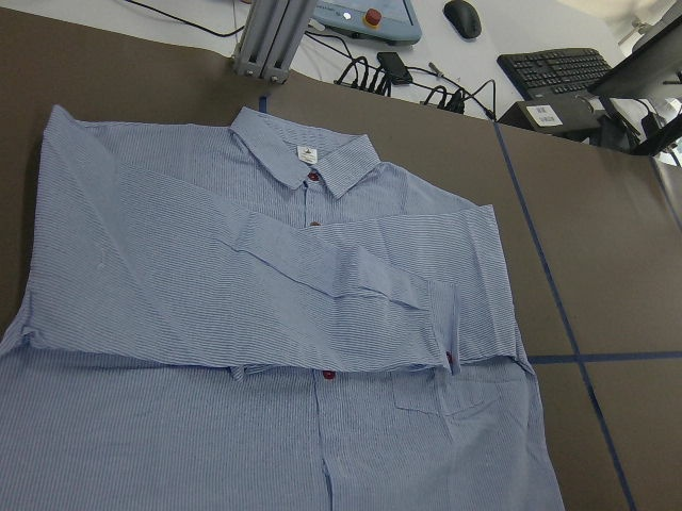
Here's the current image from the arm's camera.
Question: How far away from the viewer does the surface at <173, 335> sit?
Answer: Roughly 43.3 cm from the viewpoint.

Question: Give me the range from the camera to the surface at <88, 231>.
Answer: 44.2 cm or so.

Question: what depth is the surface at <401, 210> at
Answer: Estimated at 63.1 cm.

Question: How far from the surface at <57, 229> is the surface at <401, 210>?
Answer: Somewhere around 38.2 cm.

Question: How much farther than the surface at <173, 388> is the surface at <491, 170> from the camera?
Answer: Around 33.8 cm deeper.

Question: Please tell me the depth of the surface at <513, 332> as seen from the camera.
Answer: Its depth is about 59.9 cm.

Question: From the camera, how far is the surface at <57, 229>?
Answer: 43.1 cm or so.

